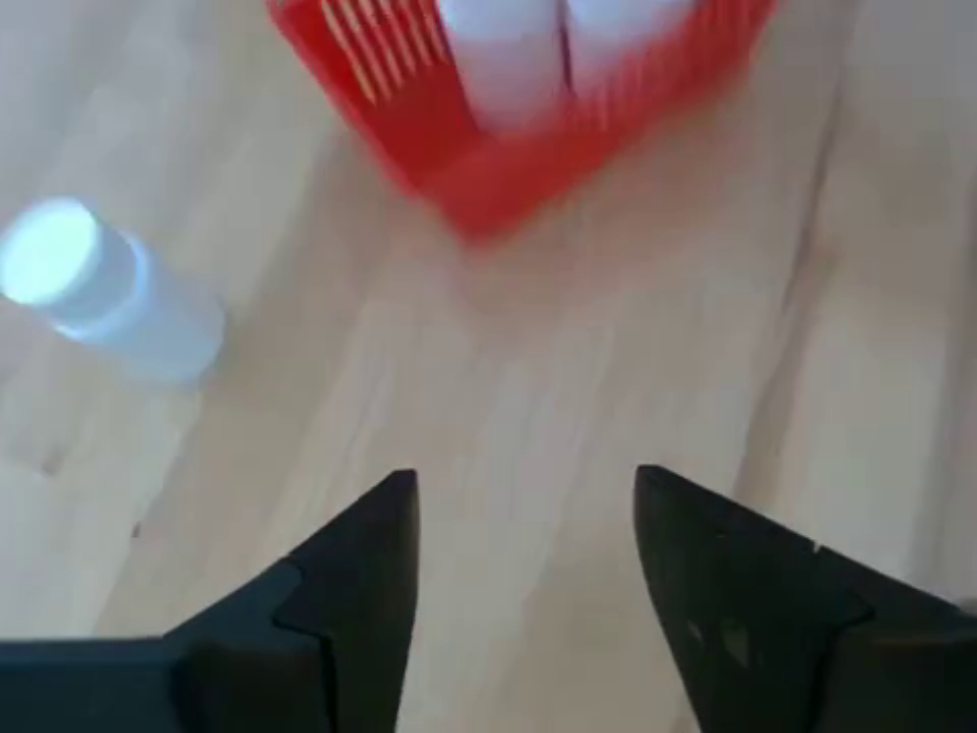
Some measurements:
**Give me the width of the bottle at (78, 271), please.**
I'd put it at 3.7cm.

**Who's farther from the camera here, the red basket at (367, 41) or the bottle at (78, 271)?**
The red basket is farther.

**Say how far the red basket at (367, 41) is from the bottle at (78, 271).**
That's roughly 14.0cm.

